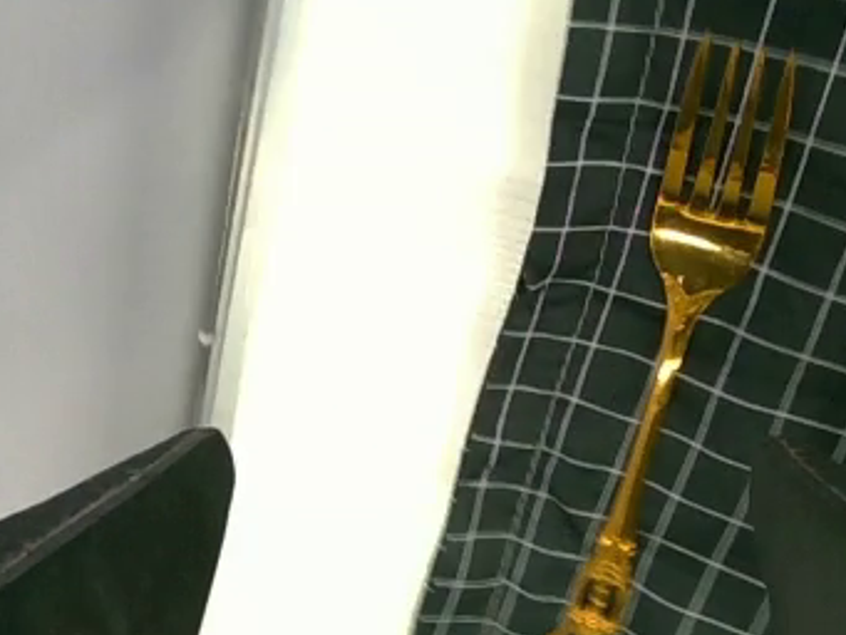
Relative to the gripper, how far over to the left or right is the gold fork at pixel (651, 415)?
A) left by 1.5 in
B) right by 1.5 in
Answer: B
